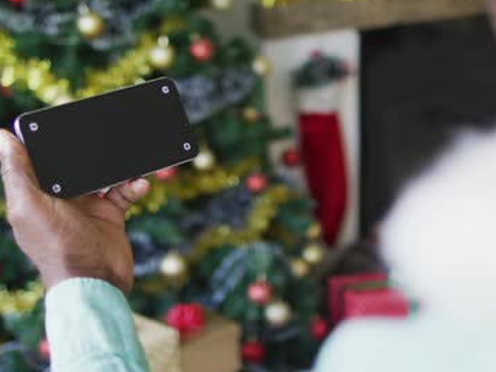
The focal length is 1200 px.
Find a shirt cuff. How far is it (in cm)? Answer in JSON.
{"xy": [88, 321], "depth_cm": 121.8}
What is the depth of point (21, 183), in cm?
127.7
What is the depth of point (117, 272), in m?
1.302
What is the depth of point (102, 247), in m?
1.304
